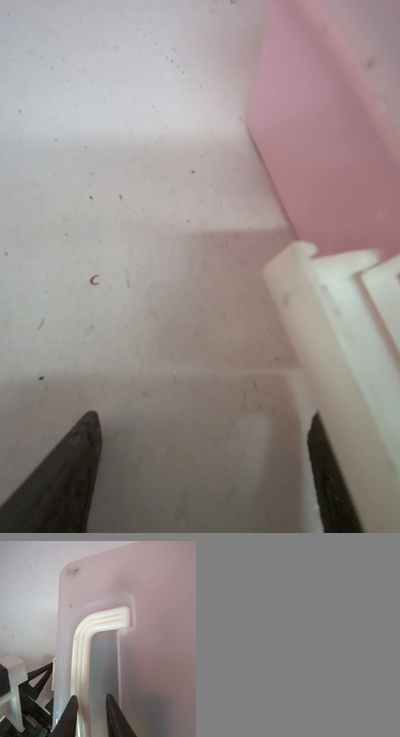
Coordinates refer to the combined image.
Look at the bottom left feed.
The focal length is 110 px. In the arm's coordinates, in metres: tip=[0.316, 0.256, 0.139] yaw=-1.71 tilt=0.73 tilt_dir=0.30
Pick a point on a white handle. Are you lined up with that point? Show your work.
White handle: at (84, 642)
Going straight down, the gripper lands at: (89, 701)
Gap right in the picture ≈ -0.005 m
Gap up in the picture ≈ 0.047 m
Picture right, in the arm's axes = (cos(yaw), sin(yaw)) = (cos(-1.71), sin(-1.71)) = (-0.139, -0.990)
Picture up, in the arm's axes = (-sin(yaw), cos(yaw)) = (0.990, -0.139)
Move = gap right × picture right + gap up × picture up = -0.005 × (-0.139, -0.990) + 0.047 × (0.990, -0.139) = (0.047, -0.002) m
Goal = tip + move = (0.316, 0.256) + (0.047, -0.002) = (0.363, 0.254) m
Length of the move = √(0.047² + (-0.002)²) = 0.047 m
Lined up (within 0.02 m)? 0.047 ≥ 0.02, so no
